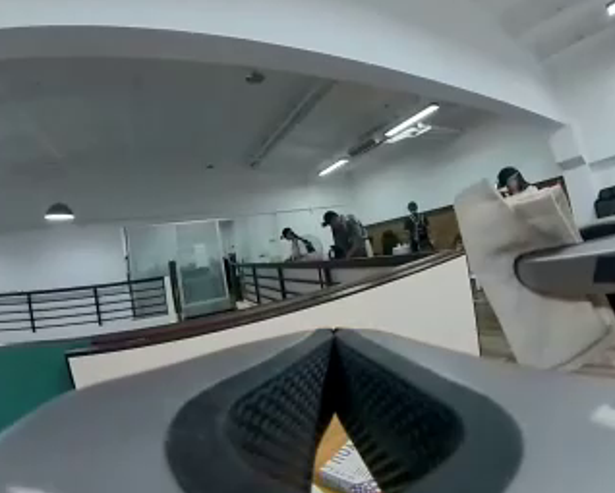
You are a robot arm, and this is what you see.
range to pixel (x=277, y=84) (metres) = 3.56
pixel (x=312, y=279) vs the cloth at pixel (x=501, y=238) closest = cloth at pixel (x=501, y=238)
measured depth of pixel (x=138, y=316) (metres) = 6.09
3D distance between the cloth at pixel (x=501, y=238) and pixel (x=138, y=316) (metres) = 7.20
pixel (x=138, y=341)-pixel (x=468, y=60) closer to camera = pixel (x=138, y=341)
